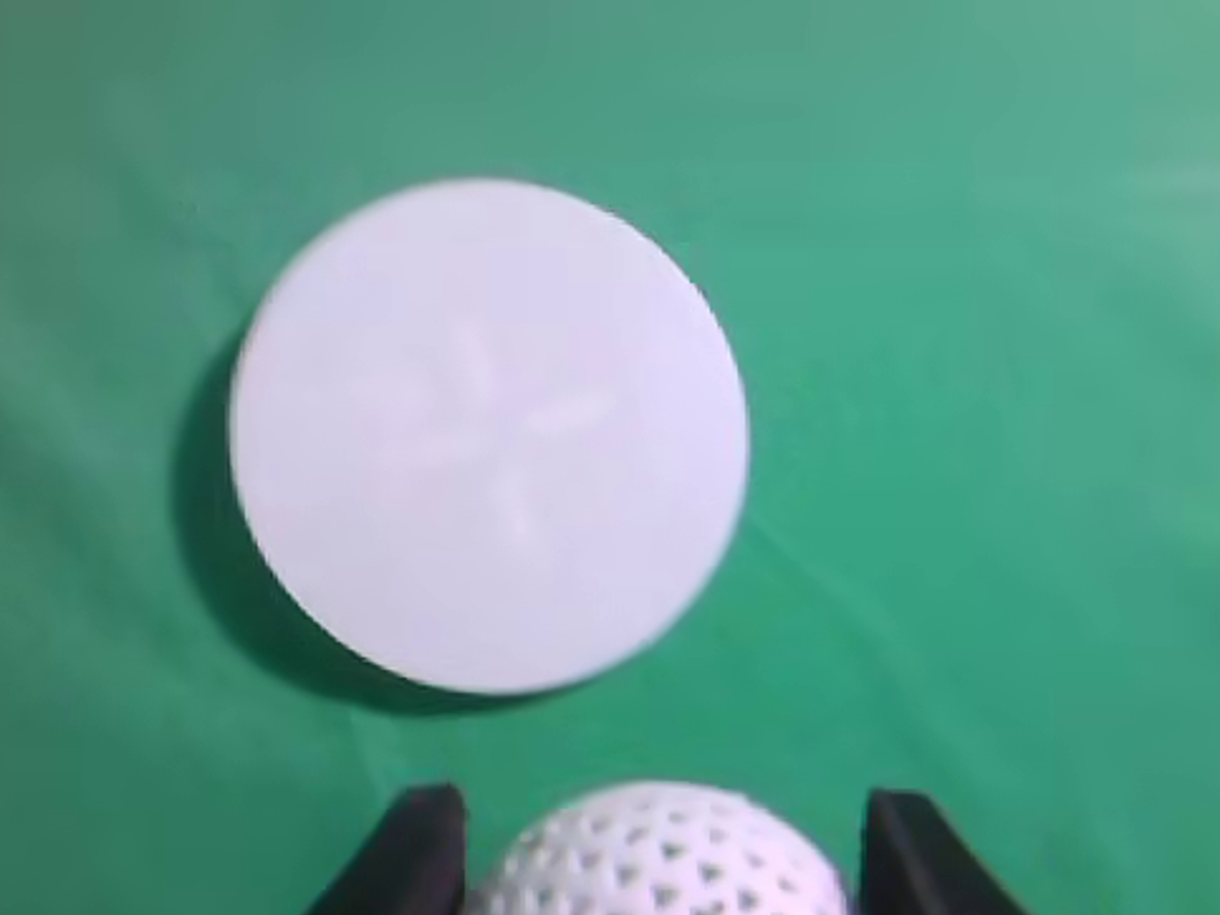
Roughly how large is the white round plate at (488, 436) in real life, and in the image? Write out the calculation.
Actual size ≈ 12.3 cm
Edges: (305, 252), (673, 620)
Size in the image = √((673 − 305)² + (620 − 252)²) = 520 px
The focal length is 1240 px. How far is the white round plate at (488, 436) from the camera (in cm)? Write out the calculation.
Distance = focal length × actual size ÷ size in the image = 1240 × 12.3 ÷ 520 = 29.3 cm
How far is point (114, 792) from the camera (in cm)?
29.2
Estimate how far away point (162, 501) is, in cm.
30.2
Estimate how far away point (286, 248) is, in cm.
30.8
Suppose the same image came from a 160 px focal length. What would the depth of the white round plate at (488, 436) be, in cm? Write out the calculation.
Distance = focal length × actual size ÷ size in the image = 160 × 12.3 ÷ 520 = 3.8 cm
